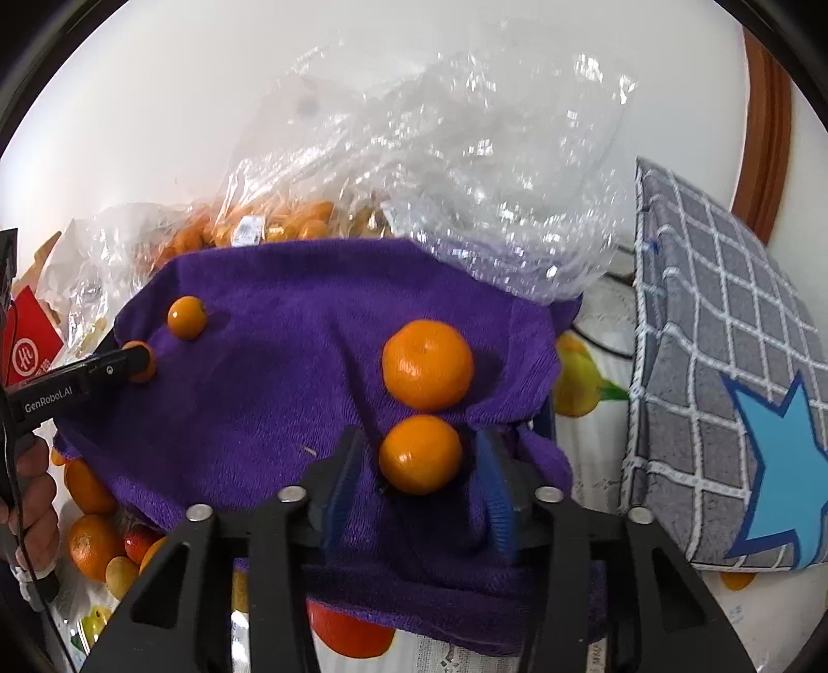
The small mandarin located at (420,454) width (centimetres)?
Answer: Just about 3.3 cm.
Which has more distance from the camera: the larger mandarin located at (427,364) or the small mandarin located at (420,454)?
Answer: Looks like the larger mandarin.
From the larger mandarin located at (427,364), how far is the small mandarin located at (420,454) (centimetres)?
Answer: I'd say 4.0 cm.
